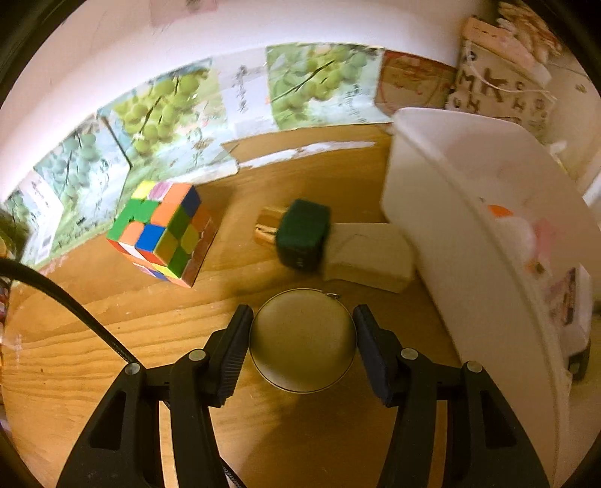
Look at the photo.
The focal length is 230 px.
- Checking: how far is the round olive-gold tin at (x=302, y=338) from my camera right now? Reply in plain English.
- It's 9.9 cm away.
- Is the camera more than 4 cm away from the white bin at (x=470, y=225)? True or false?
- True
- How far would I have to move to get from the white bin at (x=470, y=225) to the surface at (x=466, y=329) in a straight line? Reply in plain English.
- Just about 6.7 cm.
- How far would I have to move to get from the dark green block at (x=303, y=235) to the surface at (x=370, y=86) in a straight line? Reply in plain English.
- About 27.8 cm.
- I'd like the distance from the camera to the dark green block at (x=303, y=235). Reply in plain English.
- Close to 13.4 cm.
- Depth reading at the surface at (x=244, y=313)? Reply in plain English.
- It's roughly 10.6 cm from the lens.
